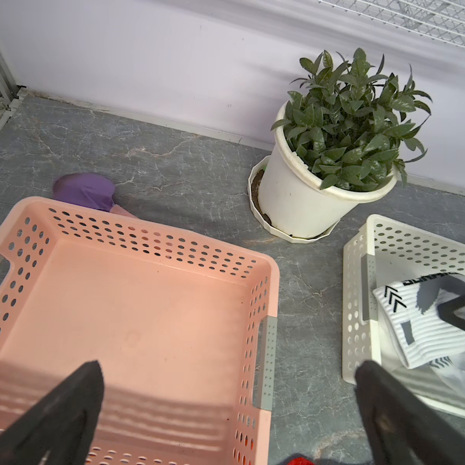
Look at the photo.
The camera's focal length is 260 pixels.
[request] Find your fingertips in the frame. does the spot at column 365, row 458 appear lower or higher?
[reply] lower
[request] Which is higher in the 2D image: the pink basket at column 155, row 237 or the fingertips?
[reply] the pink basket at column 155, row 237
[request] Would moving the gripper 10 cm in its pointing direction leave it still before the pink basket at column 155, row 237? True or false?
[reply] true
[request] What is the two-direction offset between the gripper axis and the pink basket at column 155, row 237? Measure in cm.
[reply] left 8.2 cm, down 6.4 cm
